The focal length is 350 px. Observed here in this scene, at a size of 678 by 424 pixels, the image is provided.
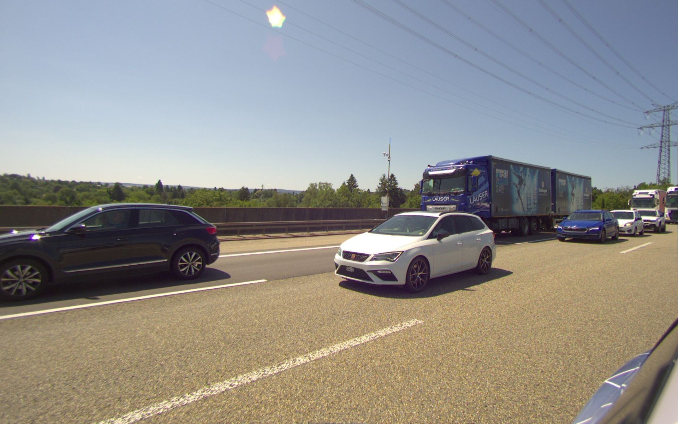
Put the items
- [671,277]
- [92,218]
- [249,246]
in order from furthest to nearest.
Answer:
[249,246], [671,277], [92,218]

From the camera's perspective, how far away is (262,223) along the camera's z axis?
1678 centimetres

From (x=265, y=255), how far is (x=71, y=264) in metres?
5.44

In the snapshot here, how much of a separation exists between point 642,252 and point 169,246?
47.7 feet

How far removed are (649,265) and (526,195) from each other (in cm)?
1027

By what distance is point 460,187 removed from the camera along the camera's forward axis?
15546 millimetres

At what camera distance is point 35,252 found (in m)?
5.63

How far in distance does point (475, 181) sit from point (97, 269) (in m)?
13.9

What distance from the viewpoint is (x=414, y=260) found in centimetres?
613

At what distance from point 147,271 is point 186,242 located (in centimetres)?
87

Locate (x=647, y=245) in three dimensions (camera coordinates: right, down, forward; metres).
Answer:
(12.90, 1.47, 14.43)

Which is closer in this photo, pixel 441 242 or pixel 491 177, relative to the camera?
pixel 441 242

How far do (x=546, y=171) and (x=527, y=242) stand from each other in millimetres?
8046

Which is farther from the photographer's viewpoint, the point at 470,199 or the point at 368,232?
the point at 470,199

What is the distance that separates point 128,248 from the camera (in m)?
6.50

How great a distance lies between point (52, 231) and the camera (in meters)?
5.90

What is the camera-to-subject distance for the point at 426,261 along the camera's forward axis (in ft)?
21.2

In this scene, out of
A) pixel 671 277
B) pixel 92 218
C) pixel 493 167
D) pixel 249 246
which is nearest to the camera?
pixel 92 218

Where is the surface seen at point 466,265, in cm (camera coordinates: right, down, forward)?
(278, 116, 738)

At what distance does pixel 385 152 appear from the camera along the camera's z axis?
2372 centimetres

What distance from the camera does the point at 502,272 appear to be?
324 inches

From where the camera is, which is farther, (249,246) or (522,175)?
(522,175)

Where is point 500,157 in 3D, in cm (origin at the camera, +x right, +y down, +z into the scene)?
(813, -240, 1715)
